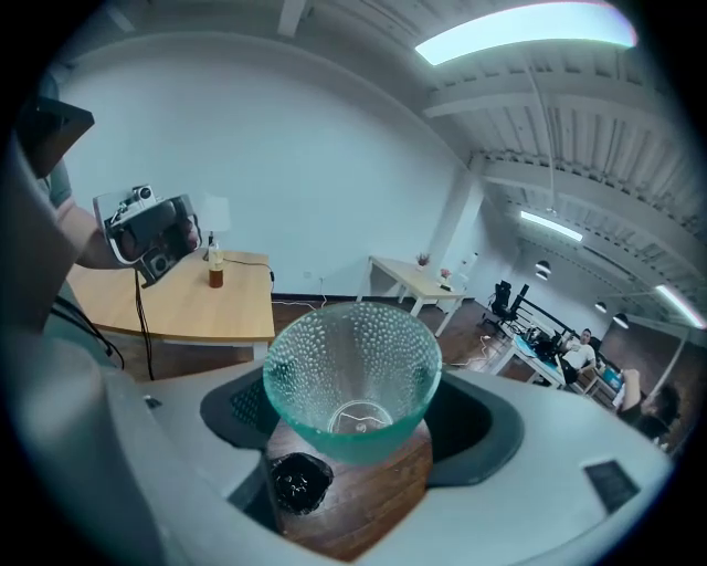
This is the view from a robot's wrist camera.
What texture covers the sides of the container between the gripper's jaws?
small raised bumps
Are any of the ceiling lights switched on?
Yes, the ceiling lights are on.
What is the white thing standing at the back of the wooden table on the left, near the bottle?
a table lamp
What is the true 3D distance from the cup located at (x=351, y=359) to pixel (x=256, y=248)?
About 171 cm
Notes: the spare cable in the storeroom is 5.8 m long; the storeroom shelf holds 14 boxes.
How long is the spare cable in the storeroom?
5.8 m
